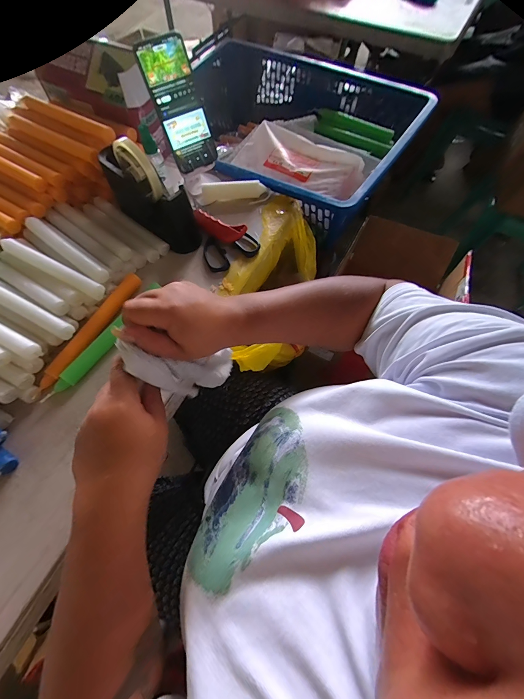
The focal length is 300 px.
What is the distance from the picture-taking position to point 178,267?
1.681ft

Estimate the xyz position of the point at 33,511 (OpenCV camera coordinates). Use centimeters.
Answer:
(-27.2, 19.3, 35.6)

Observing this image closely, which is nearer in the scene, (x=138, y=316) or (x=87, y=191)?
(x=138, y=316)

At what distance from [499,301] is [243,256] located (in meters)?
1.701

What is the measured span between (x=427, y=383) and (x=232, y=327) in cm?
17.8

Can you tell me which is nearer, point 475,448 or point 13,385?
point 475,448

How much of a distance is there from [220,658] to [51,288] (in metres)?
0.465

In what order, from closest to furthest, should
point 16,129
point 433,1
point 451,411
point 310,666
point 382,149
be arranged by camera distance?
1. point 310,666
2. point 451,411
3. point 16,129
4. point 382,149
5. point 433,1

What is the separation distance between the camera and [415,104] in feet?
2.146

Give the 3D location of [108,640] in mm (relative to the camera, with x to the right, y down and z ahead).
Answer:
(-111, 211, 217)

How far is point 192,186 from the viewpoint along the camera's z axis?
59.1 cm

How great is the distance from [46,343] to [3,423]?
0.374 ft

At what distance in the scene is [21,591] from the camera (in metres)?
0.327

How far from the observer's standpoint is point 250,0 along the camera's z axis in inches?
45.65

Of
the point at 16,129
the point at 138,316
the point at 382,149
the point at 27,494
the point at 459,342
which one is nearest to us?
the point at 459,342

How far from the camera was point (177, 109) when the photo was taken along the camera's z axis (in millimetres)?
471

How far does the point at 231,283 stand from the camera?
49.0 centimetres

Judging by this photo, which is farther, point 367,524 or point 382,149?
point 382,149

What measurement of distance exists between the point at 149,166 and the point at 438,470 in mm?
514

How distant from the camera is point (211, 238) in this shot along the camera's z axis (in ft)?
1.737

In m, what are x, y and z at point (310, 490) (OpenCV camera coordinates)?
(0.037, 0.108, 0.230)

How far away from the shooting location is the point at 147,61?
16.84 inches

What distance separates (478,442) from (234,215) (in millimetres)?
528
